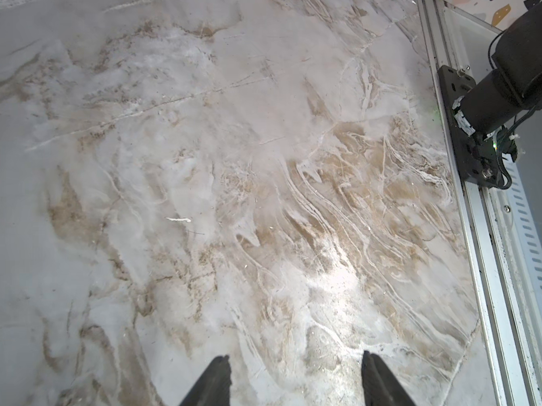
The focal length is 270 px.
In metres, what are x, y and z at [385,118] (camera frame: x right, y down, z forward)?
(0.151, -0.103, 0.346)

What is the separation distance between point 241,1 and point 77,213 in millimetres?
307

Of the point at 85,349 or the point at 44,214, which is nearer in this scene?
the point at 85,349

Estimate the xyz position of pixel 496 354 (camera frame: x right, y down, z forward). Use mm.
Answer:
(229, 144, 247)

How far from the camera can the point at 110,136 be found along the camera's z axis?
0.246 m

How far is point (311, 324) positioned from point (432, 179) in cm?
23.3

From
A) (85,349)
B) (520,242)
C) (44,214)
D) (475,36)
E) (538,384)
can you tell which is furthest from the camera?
(475,36)

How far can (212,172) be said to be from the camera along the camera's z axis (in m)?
0.254

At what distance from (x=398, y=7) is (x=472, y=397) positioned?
552 millimetres

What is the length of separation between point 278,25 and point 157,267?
318 mm

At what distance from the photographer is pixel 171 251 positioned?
0.218 meters

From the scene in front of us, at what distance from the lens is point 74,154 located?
9.16 inches

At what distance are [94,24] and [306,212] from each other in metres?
0.267

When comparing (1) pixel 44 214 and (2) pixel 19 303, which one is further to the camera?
(1) pixel 44 214

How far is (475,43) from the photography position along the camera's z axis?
50.3 centimetres

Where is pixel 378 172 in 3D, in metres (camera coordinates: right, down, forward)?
(0.126, -0.032, 0.305)

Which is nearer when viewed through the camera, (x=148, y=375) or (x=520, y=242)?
(x=148, y=375)

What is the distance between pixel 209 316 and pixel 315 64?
30.6 centimetres

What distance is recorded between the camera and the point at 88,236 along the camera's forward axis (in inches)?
8.26

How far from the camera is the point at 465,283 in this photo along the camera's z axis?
0.272 metres

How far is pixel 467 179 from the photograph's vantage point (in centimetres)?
33.7

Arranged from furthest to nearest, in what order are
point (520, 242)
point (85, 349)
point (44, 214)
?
1. point (520, 242)
2. point (44, 214)
3. point (85, 349)

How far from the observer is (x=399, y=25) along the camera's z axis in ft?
1.481
